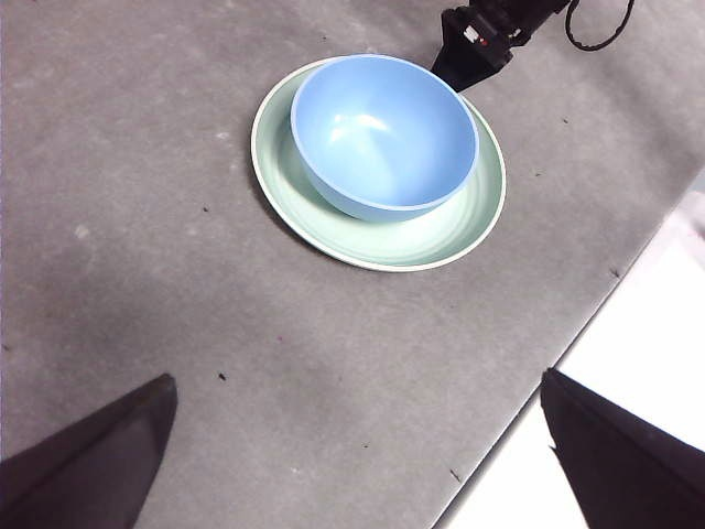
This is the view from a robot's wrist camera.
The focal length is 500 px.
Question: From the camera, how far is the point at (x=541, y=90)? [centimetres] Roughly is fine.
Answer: 50 centimetres

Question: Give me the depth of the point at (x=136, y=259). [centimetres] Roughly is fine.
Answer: 33 centimetres

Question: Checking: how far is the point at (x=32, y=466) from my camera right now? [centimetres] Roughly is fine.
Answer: 8 centimetres

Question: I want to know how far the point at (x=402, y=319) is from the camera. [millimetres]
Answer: 356 millimetres

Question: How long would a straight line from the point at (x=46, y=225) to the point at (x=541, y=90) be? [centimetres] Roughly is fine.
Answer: 44 centimetres

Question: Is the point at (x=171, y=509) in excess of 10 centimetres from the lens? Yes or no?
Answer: Yes

